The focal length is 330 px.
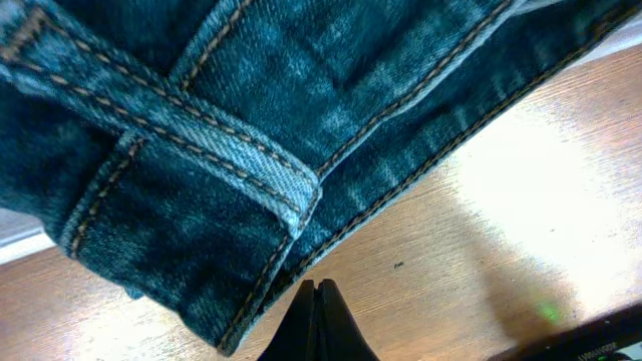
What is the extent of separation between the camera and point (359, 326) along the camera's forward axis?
12.78 inches

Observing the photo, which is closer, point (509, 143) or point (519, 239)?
point (509, 143)

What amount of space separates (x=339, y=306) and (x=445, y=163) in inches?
9.06

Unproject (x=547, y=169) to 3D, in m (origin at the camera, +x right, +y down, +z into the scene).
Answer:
(0.206, -0.010, 0.294)

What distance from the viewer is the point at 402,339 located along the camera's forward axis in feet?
1.115

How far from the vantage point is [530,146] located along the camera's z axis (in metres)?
0.284

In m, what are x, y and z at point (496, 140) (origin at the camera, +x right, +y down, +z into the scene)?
(0.149, -0.034, 0.277)

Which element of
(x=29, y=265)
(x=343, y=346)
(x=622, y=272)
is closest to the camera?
(x=343, y=346)

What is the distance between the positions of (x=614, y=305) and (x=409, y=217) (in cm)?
29.1

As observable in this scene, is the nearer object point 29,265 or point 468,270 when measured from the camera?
point 29,265

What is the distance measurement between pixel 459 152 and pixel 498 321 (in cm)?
20.6

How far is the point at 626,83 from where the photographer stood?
0.276m

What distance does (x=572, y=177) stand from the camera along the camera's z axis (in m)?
0.301

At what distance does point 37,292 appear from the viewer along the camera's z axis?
263 millimetres

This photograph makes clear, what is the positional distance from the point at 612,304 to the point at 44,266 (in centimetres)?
56.9

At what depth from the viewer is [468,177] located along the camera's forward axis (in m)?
0.286

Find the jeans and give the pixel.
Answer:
[231, 119]

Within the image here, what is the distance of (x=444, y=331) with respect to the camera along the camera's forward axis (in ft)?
1.131
